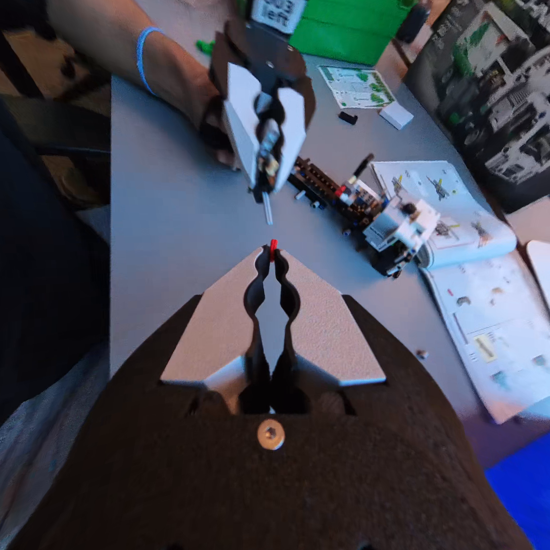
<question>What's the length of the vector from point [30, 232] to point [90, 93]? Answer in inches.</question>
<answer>55.8 inches</answer>
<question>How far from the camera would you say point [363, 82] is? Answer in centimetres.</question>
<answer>45.6 centimetres</answer>
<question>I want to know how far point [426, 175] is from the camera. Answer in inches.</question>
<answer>15.4 inches</answer>
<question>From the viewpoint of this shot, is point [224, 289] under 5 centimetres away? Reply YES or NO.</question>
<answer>NO</answer>
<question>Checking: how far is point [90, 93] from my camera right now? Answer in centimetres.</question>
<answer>114.1 centimetres</answer>
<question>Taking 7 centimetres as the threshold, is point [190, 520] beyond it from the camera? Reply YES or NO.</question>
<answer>NO</answer>
